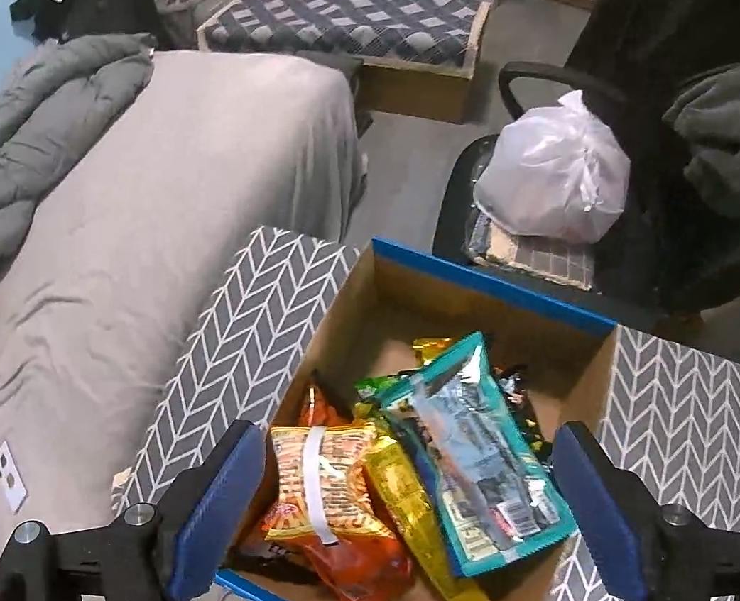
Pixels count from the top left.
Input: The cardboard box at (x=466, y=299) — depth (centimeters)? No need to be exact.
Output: 37 centimeters
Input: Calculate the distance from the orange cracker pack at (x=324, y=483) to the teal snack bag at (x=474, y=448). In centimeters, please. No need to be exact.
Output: 10 centimeters
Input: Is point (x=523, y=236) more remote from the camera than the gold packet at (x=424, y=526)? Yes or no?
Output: Yes
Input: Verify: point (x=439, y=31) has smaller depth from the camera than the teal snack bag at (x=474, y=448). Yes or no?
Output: No
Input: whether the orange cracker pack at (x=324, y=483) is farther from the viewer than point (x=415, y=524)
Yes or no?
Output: No
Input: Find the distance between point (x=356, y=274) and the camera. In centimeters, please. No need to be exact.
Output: 36 centimeters
